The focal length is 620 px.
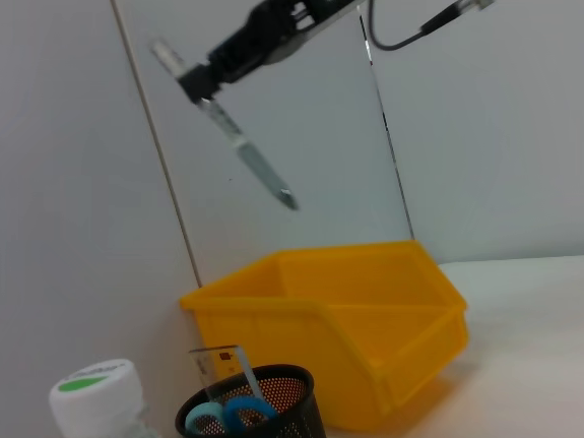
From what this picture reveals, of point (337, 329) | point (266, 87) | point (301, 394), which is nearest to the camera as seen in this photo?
point (301, 394)

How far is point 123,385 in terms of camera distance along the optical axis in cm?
23.1

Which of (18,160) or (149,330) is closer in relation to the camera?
(18,160)

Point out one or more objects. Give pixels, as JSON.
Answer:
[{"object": "scissors", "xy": [224, 416]}, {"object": "ruler", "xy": [230, 366]}, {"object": "pen", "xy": [241, 152]}]

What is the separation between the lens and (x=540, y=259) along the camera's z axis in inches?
31.55

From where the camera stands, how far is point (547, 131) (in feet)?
2.53

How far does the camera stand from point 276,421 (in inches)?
12.98

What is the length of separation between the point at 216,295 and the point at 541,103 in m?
0.46

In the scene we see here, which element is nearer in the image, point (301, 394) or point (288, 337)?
point (301, 394)

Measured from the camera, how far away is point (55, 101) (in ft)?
1.70

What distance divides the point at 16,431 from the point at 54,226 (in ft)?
0.52

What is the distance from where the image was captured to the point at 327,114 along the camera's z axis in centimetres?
79.4

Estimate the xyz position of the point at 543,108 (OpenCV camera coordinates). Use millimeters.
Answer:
(309, -136, 764)

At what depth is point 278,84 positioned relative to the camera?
2.389 feet

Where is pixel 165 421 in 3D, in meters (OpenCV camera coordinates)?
(-0.116, 0.185, 0.567)

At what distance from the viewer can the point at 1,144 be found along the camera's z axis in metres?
0.48

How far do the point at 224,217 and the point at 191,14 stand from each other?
0.688ft

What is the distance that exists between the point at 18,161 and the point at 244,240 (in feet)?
0.81
